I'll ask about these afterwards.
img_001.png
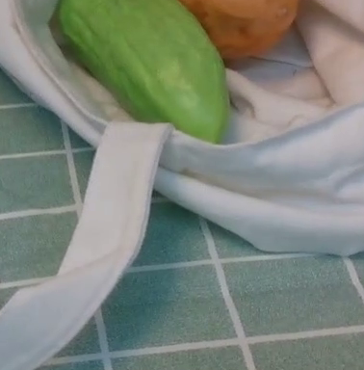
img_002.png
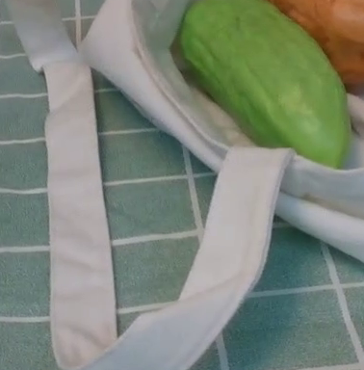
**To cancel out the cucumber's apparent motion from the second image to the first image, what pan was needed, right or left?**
left

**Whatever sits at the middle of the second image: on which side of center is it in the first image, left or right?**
left

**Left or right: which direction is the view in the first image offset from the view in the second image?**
right

